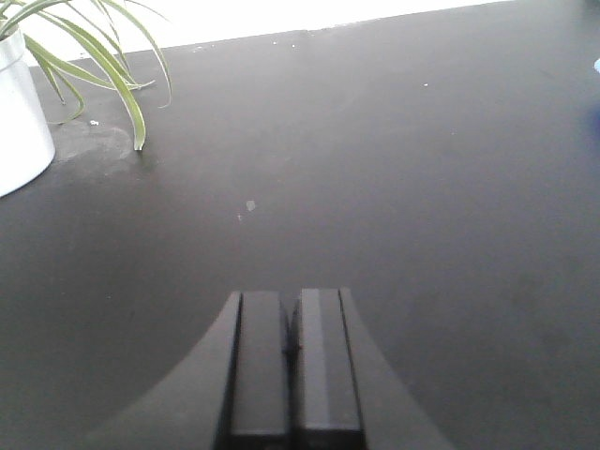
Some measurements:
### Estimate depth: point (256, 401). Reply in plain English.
The estimated depth of point (256, 401) from the camera is 8 centimeters.

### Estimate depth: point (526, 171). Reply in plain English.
The estimated depth of point (526, 171) from the camera is 37 centimeters.

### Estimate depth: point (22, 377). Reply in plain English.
The estimated depth of point (22, 377) from the camera is 28 centimeters.

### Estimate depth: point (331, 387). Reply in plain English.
The estimated depth of point (331, 387) from the camera is 8 centimeters.

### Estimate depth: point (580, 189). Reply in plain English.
The estimated depth of point (580, 189) from the camera is 34 centimeters.

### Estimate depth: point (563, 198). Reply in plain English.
The estimated depth of point (563, 198) from the camera is 34 centimeters.

